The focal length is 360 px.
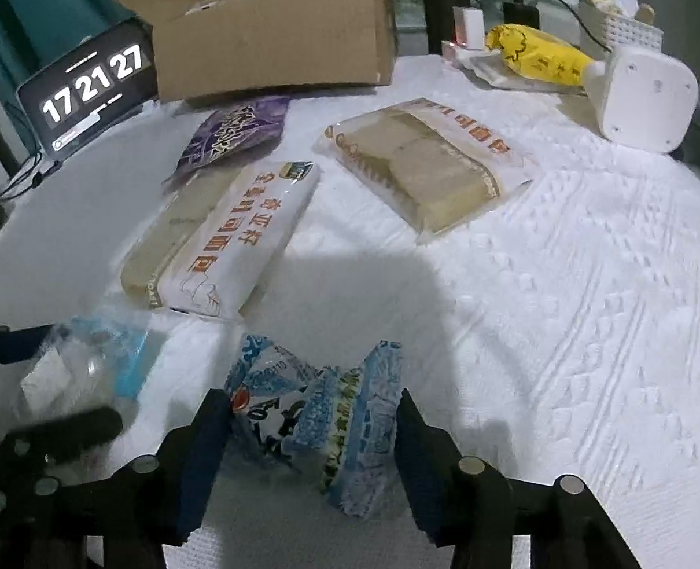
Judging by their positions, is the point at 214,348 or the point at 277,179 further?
the point at 277,179

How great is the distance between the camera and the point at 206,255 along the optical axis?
15.7 centimetres

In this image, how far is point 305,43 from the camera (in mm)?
294

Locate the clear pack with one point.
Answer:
[46, 382]

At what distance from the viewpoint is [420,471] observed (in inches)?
3.17

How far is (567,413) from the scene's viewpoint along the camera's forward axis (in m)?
0.114

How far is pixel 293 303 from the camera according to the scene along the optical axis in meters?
0.165

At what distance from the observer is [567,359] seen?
12.8 centimetres

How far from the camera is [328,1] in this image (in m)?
0.267

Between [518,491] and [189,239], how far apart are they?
0.578 feet

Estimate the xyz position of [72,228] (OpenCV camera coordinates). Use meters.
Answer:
(-0.249, -0.055, 0.249)

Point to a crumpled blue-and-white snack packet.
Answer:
(353, 428)

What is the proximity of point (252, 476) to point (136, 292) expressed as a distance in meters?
0.111

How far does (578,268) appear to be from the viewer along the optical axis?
0.511 feet

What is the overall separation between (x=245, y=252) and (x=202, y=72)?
299 millimetres

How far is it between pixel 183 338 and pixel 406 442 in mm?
117

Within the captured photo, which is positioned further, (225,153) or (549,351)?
(225,153)

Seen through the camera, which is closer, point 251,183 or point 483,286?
point 483,286

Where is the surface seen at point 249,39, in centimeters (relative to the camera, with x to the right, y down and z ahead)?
(-9.5, -25.8, 29.6)
